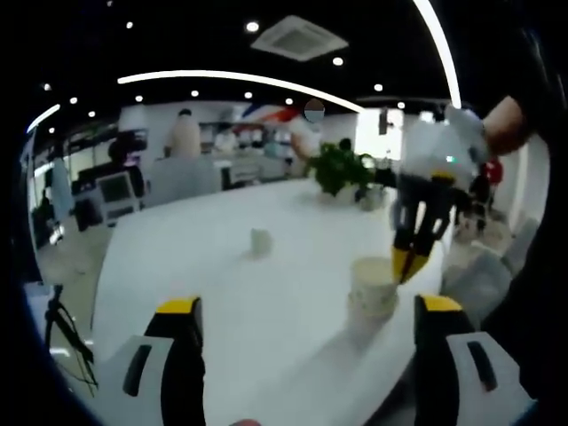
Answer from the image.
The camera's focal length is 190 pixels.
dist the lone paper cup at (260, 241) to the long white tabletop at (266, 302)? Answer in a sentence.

The distance of the lone paper cup at (260, 241) from the long white tabletop at (266, 302) is about 17.0 centimetres.

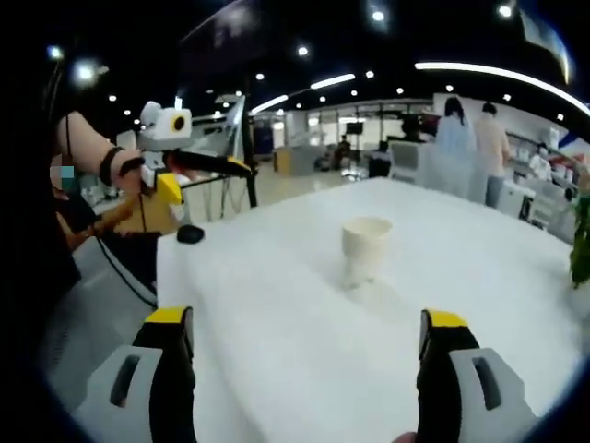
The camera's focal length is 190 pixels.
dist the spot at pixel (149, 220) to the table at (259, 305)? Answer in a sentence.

The distance of the spot at pixel (149, 220) from the table at (259, 305) is about 184.5 centimetres.

